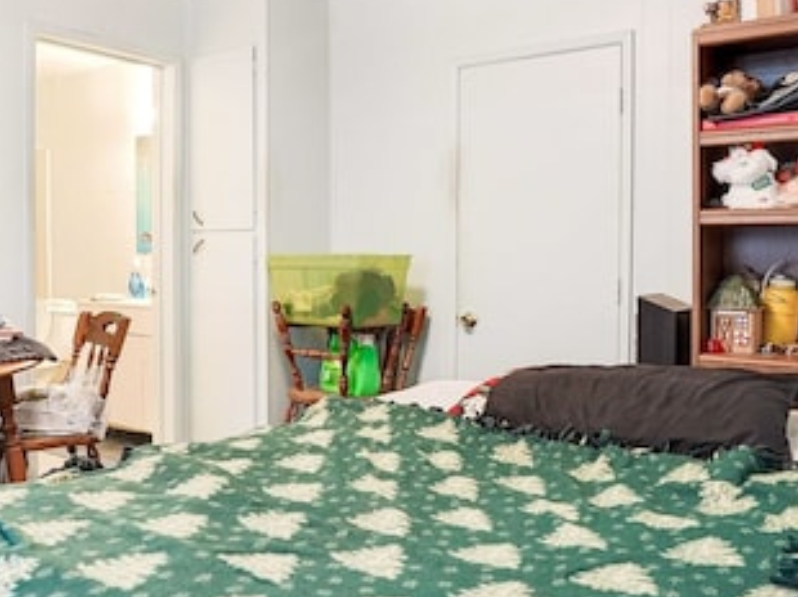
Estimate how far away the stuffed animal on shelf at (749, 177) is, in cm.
280.2
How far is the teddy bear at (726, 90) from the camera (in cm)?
283.6
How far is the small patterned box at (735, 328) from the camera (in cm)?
283.8
